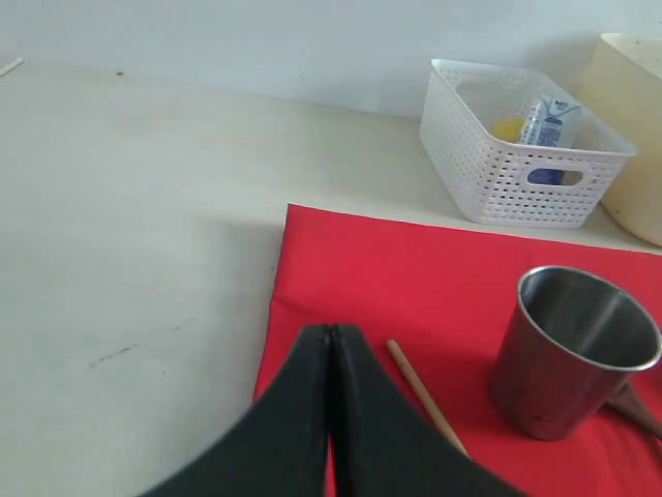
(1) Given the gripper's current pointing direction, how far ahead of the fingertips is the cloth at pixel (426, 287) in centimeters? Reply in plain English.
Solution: 24.6 cm or so.
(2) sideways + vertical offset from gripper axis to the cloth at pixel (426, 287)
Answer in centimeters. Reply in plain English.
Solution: To line the gripper up with the cloth at pixel (426, 287) in its own frame, it should move 7.3 cm right and 10.9 cm down.
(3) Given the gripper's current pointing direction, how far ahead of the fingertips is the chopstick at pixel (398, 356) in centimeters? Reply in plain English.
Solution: 18.0 cm or so.
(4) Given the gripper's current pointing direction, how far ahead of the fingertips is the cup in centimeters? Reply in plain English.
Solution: 17.4 cm or so.
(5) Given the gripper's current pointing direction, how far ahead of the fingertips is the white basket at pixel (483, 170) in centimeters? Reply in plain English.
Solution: 34.6 cm or so.
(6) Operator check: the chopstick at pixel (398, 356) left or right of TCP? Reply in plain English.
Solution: It's right for the chopstick at pixel (398, 356).
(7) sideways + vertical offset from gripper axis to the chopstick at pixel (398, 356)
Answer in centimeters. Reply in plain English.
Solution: The gripper should go 4.4 cm right and 12.5 cm down.
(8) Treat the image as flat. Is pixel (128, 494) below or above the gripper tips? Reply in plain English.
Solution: In the image, pixel (128, 494) is below the gripper tips.
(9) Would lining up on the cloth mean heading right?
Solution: Yes
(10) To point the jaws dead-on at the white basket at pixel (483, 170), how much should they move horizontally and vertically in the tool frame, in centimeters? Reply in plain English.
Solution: You'd move 13.7 cm right and 4.3 cm down.
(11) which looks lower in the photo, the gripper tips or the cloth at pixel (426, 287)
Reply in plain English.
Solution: In the photo, the gripper tips appear lower than the cloth at pixel (426, 287).
